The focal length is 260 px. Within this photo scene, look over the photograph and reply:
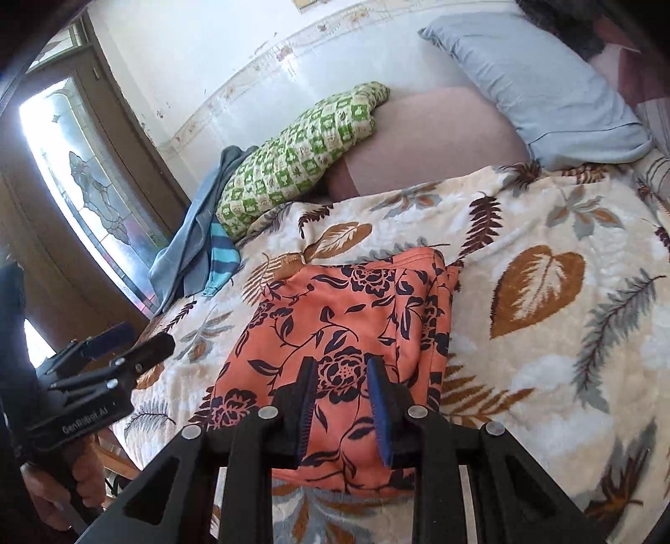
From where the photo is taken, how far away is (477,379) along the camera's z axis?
0.671ft

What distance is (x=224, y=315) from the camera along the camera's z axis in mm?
475

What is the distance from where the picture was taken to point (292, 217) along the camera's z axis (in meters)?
0.594

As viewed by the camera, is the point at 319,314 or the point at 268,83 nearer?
the point at 319,314

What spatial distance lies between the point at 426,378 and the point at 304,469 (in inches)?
4.61

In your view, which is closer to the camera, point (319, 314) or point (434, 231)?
point (319, 314)

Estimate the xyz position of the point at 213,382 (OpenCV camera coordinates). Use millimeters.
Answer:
(-190, 132, 339)

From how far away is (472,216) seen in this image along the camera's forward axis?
364 millimetres

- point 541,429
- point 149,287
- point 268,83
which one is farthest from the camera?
point 149,287

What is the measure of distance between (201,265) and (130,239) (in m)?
0.627

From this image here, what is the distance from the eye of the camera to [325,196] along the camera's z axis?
2.296 ft

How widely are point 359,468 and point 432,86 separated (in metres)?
0.946

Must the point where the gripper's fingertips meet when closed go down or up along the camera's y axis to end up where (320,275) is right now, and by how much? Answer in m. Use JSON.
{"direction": "up", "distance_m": 0.061}

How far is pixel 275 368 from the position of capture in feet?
0.838

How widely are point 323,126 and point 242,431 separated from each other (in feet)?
2.003

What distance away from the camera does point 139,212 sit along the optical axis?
0.899 metres

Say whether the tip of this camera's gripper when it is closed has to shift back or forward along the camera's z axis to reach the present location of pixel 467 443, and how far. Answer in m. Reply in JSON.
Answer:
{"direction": "back", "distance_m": 0.065}

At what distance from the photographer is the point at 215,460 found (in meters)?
0.062

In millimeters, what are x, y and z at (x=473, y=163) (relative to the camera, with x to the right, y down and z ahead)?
(302, -297, 468)

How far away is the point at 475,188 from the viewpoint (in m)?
0.389

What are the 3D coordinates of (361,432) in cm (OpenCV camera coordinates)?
(1.5, 9.3, 15.6)

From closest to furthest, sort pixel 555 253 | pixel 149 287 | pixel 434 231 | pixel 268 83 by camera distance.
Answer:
pixel 555 253
pixel 434 231
pixel 268 83
pixel 149 287

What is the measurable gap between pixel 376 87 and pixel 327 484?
84.1 centimetres

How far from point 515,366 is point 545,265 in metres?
0.152

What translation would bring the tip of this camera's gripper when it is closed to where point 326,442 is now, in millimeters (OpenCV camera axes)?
(-11, 72, 39)

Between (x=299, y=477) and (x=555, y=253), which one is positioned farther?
(x=555, y=253)

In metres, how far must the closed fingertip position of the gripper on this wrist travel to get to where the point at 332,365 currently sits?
0.106
